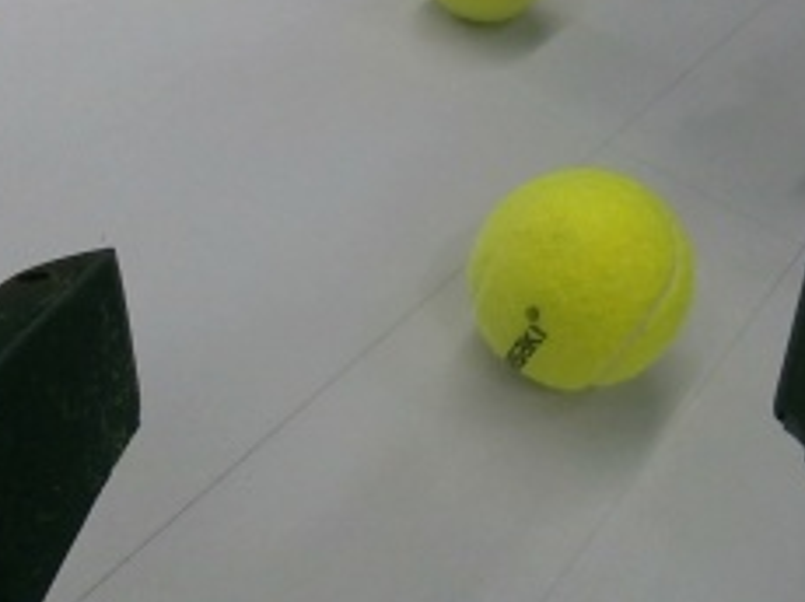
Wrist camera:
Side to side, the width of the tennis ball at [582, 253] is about 60mm.
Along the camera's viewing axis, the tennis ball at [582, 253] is 201mm out.
